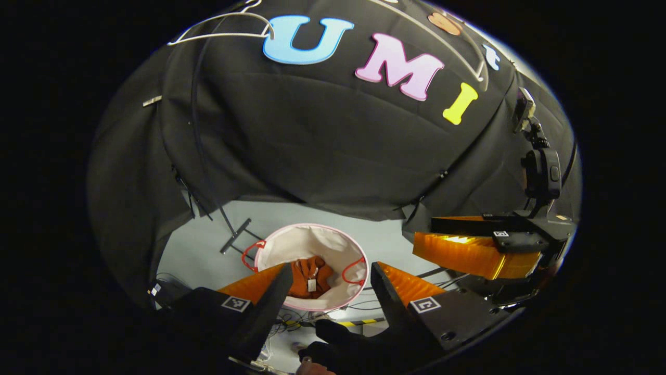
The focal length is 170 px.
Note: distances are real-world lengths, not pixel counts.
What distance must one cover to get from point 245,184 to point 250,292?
0.961 meters

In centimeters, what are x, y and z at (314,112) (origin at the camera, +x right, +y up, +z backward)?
(-7.7, 35.7, -60.5)

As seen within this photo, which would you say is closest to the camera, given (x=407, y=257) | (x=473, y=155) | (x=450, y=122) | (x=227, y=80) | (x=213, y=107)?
(x=227, y=80)

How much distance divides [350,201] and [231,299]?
0.974 meters

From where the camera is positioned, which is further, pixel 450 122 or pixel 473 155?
pixel 473 155

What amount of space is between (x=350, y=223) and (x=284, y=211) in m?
0.473

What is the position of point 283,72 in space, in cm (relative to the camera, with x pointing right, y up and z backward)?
(-18.5, 49.8, -45.2)

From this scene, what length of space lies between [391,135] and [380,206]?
1.834ft

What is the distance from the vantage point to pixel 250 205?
1111 mm

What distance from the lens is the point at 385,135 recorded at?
2.297ft

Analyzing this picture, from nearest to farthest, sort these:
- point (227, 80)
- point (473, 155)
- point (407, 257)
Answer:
point (227, 80) < point (473, 155) < point (407, 257)

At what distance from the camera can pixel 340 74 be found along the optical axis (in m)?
0.483

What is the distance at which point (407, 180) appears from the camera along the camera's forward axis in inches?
35.80

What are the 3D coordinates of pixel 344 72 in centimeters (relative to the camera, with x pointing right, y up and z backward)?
(4.4, 49.9, -47.7)

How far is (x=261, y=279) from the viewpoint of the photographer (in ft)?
0.353

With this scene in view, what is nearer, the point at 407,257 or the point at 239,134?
the point at 239,134

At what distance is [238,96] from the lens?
1.636 feet

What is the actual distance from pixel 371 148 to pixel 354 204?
0.455 m

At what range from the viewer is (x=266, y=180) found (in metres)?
0.882

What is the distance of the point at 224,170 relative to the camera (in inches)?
31.39

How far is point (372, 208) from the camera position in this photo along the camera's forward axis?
110.6 cm

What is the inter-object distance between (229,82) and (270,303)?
77.4 cm
